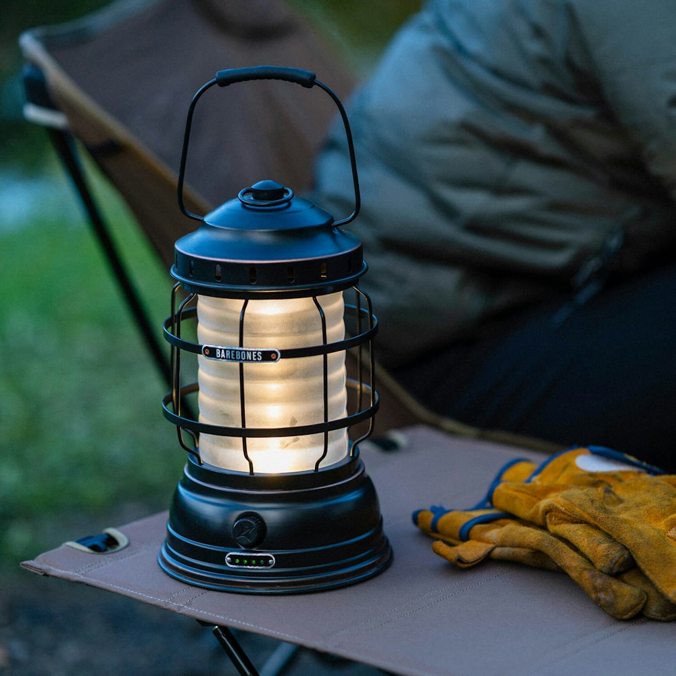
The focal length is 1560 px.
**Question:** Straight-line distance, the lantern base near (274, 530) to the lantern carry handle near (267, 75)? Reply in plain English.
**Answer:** As the crow flies, the lantern base near (274, 530) to the lantern carry handle near (267, 75) is 26.9 cm.

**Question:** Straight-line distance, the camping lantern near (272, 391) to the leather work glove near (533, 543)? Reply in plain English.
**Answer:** As the crow flies, the camping lantern near (272, 391) to the leather work glove near (533, 543) is 18.1 cm.

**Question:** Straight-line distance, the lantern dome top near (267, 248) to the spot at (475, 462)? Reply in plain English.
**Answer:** As the crow flies, the lantern dome top near (267, 248) to the spot at (475, 462) is 33.1 cm.

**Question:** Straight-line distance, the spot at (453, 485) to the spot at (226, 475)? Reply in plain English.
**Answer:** As the crow flies, the spot at (453, 485) to the spot at (226, 475) is 22.7 cm.

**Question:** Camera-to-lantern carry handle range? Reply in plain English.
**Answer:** From where the picture was taken, the lantern carry handle is about 91.7 cm away.

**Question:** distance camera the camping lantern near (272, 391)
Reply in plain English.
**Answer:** The camera is separated from the camping lantern near (272, 391) by 93.4 cm.

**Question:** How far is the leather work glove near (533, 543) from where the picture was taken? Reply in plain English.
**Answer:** The leather work glove near (533, 543) is at a depth of 93.6 cm.

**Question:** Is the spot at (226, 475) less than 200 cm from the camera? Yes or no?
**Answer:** Yes.

